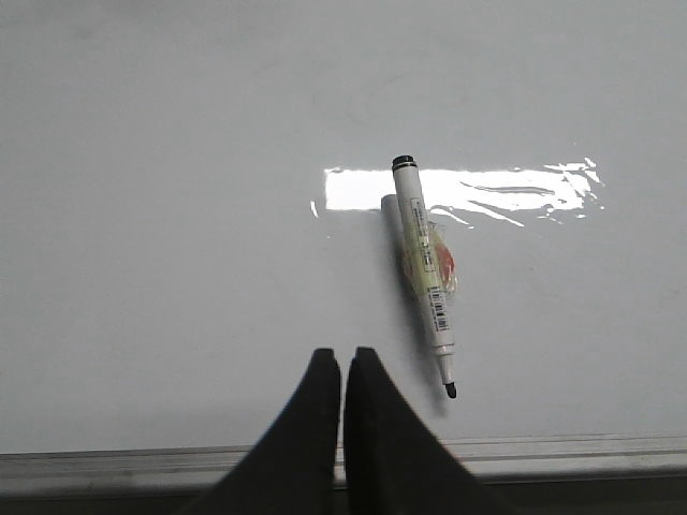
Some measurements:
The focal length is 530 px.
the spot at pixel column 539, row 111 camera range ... 0.369 metres.
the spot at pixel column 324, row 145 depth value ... 0.344 metres.
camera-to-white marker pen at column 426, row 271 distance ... 0.291 metres.
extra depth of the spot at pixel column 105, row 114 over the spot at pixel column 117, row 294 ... 0.044 metres.
